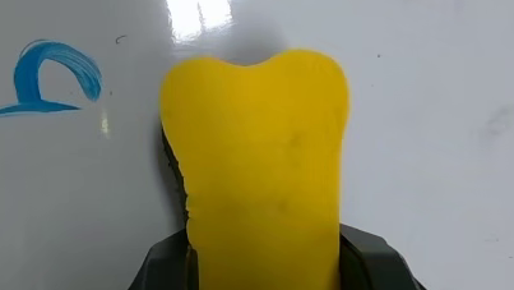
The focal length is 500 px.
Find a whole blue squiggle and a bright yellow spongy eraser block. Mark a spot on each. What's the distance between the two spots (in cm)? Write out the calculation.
Whole blue squiggle: pixel (42, 50), depth ≈ 9.9 cm
Bright yellow spongy eraser block: pixel (254, 133), depth ≈ 8.5 cm
Gap in the image plane ≈ 4.5 cm
Depth gap = 9.9 - 8.5 = 1.4 cm
Straight-line distance = sqrt(gap in the image plane^2 + depth gap^2) = sqrt(4.5^2 + 1.4^2) = 4.7 cm
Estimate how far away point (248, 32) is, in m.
0.105
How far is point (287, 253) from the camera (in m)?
0.085
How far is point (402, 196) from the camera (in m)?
0.113
